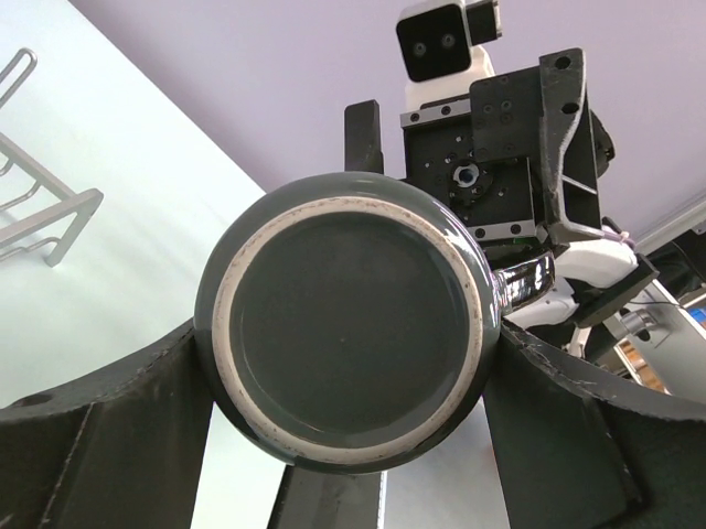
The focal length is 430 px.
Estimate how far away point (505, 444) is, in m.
0.114
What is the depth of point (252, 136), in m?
0.754
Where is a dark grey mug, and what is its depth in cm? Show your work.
Location: (351, 303)
Opposite edges: (286, 462), (420, 190)
Size in pixels = √((420 − 286)² + (462 − 190)²) = 303 px
Real size ≈ 8.1 cm
Distance = focal length × real size ÷ size in pixels = 430 × 8.1 ÷ 303 = 11.5 cm
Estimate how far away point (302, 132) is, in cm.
74.3
